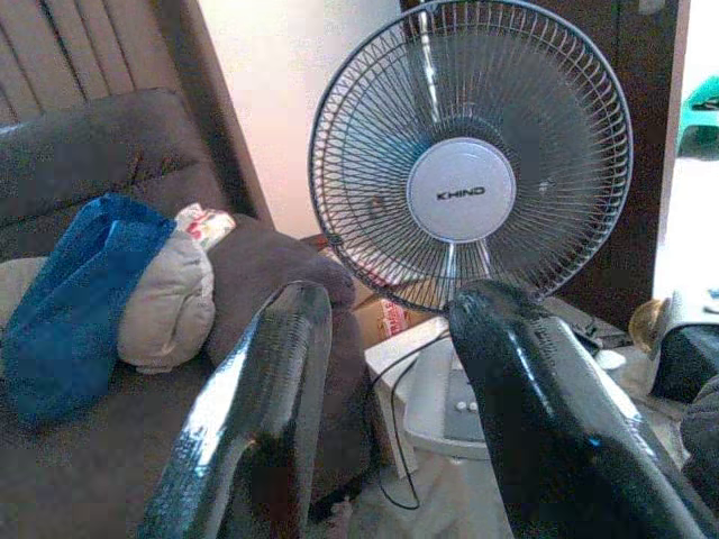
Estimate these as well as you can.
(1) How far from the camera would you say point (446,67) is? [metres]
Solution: about 0.490 m
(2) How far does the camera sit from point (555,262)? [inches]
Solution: about 20.9 in
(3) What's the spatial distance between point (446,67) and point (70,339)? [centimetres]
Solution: about 69.5 cm
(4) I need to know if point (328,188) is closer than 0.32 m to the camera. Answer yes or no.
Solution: no
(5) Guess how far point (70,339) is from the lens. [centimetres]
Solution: about 72.6 cm
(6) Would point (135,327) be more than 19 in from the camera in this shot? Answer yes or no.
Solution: yes
